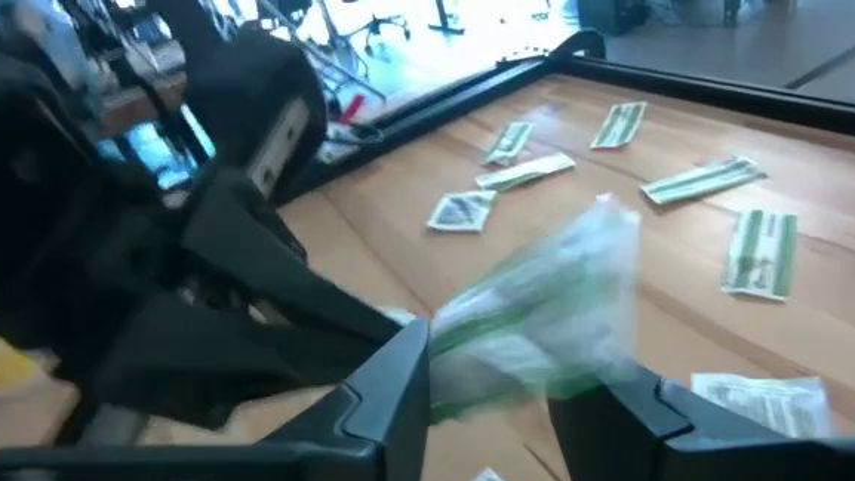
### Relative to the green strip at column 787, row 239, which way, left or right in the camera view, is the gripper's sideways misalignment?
left

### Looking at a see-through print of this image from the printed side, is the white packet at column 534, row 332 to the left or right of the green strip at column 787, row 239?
left

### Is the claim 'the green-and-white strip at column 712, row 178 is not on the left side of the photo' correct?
yes

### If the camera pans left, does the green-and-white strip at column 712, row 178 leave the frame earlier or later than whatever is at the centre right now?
earlier

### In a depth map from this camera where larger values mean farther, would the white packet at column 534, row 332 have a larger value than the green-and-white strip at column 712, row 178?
no

